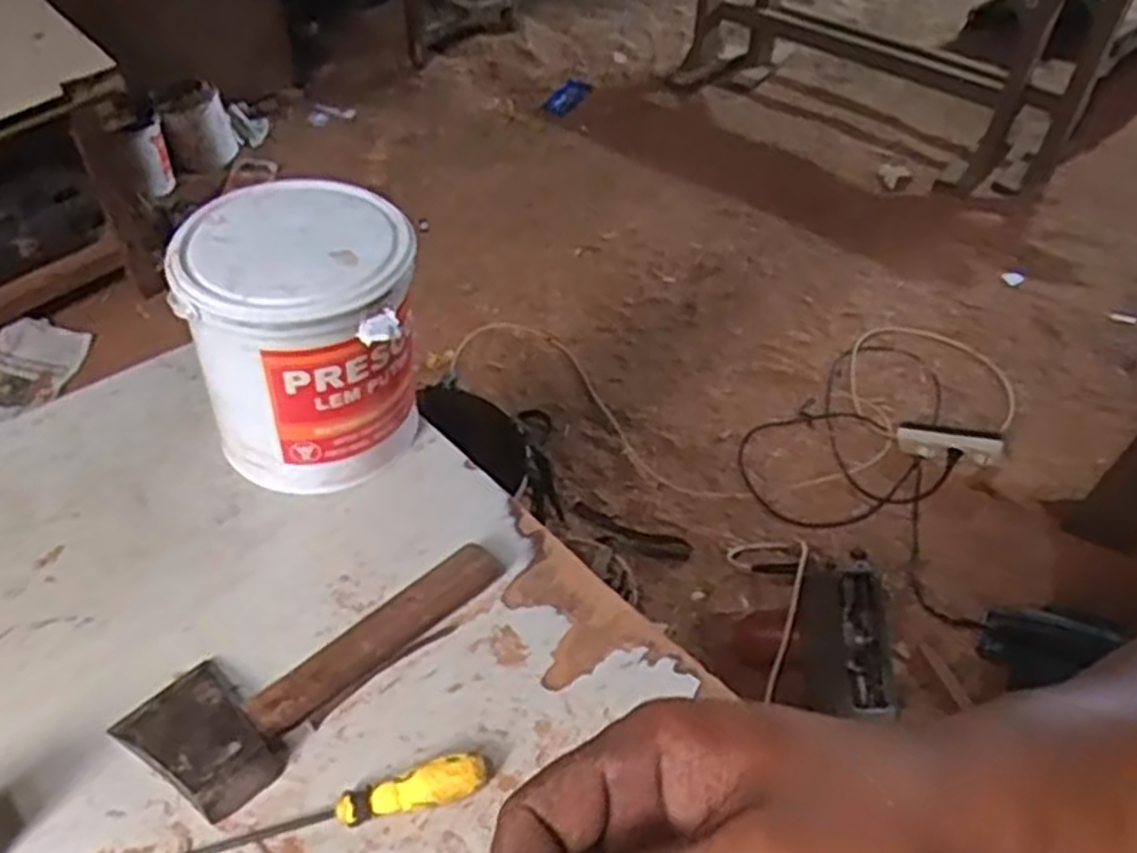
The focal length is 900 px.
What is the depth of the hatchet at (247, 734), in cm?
65.6
